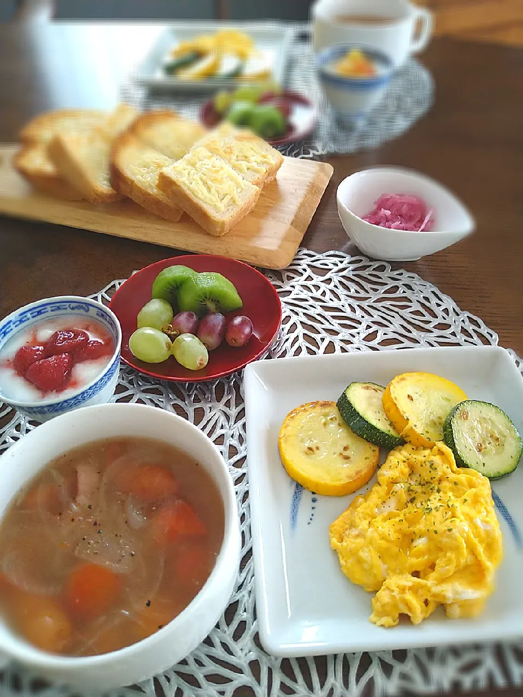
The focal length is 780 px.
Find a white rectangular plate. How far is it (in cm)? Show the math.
Position in the image: (190, 30)
Edges: (139, 66), (289, 41)
Span in the image = sqrt((289 - 139)**2 + (66 - 41)**2) = 152 px
Actual span ~ 18.0 cm
Depth = focal length * actual span / span in the image = 780 * 18.0 / 152 = 92.4 cm
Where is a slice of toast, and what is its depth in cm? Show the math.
Position in the image: (208, 190)
Edges: (169, 166), (248, 213)
Span in the image = sqrt((248 - 169)**2 + (213 - 166)**2) = 92 px
Actual span ~ 7.9 cm
Depth = focal length * actual span / span in the image = 780 * 7.9 / 92 = 67.0 cm
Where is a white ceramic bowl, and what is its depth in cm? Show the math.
Position in the image: (400, 240)
Edges: (338, 201), (474, 228)
Span in the image = sqrt((474 - 338)**2 + (228 - 201)**2) = 139 px
Actual span ~ 11.7 cm
Depth = focal length * actual span / span in the image = 780 * 11.7 / 139 = 65.7 cm
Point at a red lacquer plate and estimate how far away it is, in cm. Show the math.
Position in the image: (224, 353)
Edges: (119, 320), (280, 313)
Span in the image = sqrt((280 - 119)**2 + (320 - 313)**2) = 161 px
Actual span ~ 12.5 cm
Depth = focal length * actual span / span in the image = 780 * 12.5 / 161 = 60.6 cm
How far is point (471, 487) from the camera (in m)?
0.480
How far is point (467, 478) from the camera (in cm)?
48.1
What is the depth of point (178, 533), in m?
0.440
